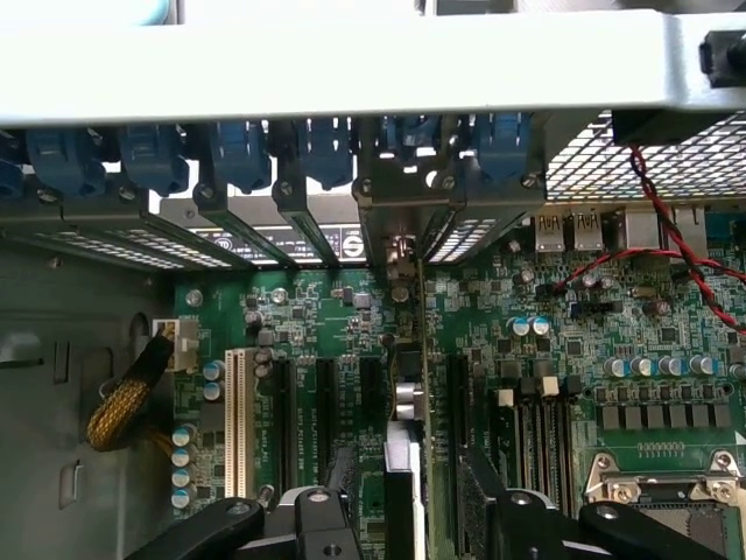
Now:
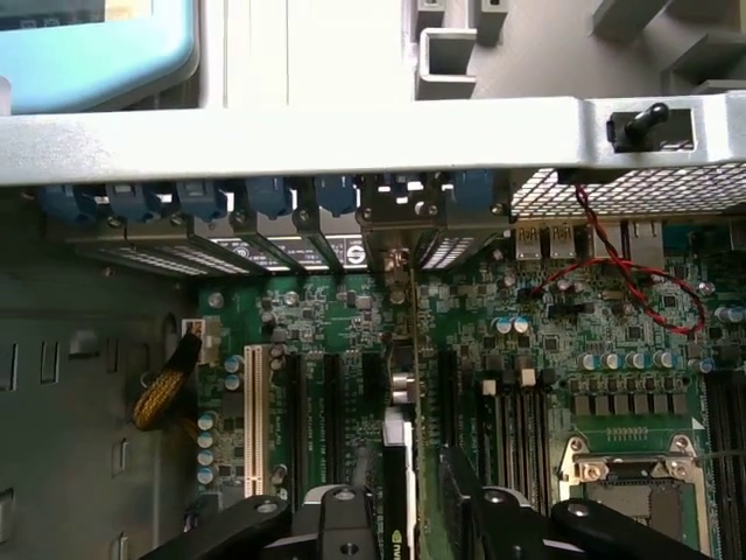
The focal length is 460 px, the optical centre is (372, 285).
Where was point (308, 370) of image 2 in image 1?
[298, 377]
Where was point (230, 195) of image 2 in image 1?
[193, 163]
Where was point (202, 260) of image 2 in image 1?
[170, 250]
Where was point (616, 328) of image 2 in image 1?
[647, 329]
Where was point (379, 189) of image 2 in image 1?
[381, 156]
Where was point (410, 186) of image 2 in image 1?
[421, 151]
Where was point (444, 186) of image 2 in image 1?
[463, 152]
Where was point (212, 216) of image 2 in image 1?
[170, 189]
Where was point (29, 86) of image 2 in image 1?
out of view
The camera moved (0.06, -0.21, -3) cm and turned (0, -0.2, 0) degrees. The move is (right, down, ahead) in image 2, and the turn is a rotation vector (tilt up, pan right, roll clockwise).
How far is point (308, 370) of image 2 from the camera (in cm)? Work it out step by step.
In image 1: (298, 377)
Lens distortion: small
Corrected for the turn = (298, 377) rotated by (0, 0.2, 0) degrees = (300, 377)
Parallax in x = 300 - 308 = -8 px, too small to triangulate
Estimated depth ~ 24.9 cm
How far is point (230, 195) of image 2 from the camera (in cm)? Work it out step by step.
In image 1: (193, 163)
Lens distortion: small
Corrected for the turn = (193, 163) rotated by (0, 0.2, 0) degrees = (195, 163)
Parallax in x = 195 - 230 = -35 px
Pixels from centre = 195 - 372 = -177 px
Depth = (focal length * move right - pixels from centre * move ahead) / parallax = (460 * 0.06 - (-177) * (-3)) / (-35) = (27.6 - 531) / (-35) = -503.4 / (-35) = 14.4 cm
